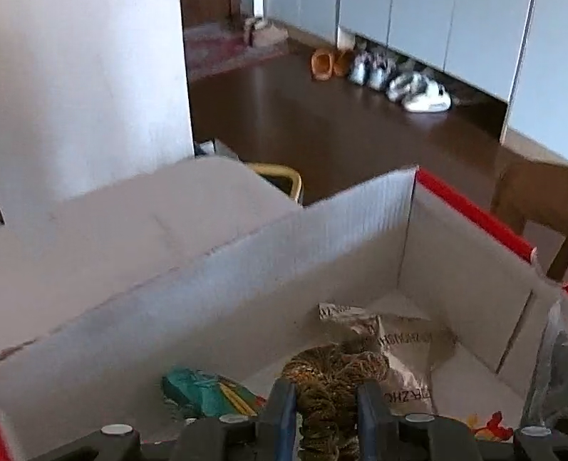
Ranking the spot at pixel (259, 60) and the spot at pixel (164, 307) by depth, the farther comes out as the spot at pixel (259, 60).
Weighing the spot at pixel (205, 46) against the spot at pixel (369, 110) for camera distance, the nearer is the spot at pixel (369, 110).
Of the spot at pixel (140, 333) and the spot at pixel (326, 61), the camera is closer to the spot at pixel (140, 333).
